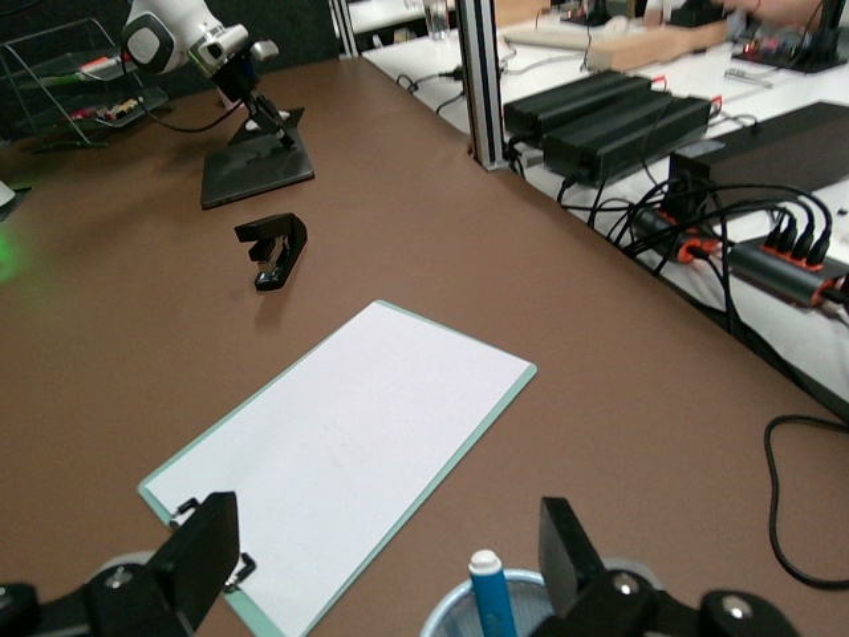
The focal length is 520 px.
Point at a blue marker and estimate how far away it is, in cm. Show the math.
Pixel: (484, 567)
Edges: (474, 598), (507, 591)
Apparent size = √((507 − 474)² + (598 − 591)²) = 34 px
Actual size ≈ 1.5 cm
Distance from the camera = focal length × actual size / apparent size = 520 × 1.5 / 34 = 22.9 cm
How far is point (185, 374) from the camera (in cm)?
56.4
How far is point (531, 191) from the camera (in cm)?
76.3
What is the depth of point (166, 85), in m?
1.664
